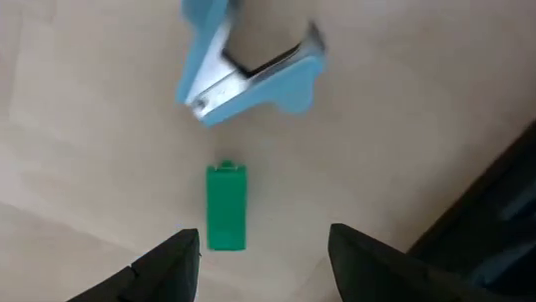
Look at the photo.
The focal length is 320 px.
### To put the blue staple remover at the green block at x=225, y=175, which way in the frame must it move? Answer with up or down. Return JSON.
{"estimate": "down"}

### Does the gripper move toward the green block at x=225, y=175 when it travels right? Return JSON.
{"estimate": false}

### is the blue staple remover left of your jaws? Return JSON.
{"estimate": true}

